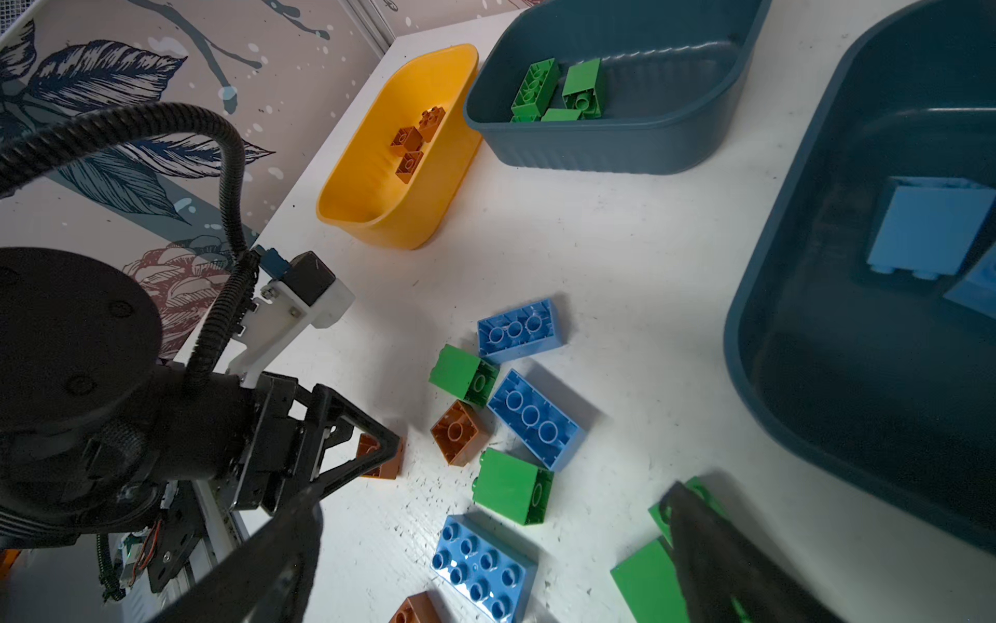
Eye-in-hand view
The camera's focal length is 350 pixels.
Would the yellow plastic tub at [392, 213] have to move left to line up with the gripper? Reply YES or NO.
NO.
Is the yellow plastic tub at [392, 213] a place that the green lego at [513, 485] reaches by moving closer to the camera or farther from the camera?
Farther.
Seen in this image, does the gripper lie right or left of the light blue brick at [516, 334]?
Left.
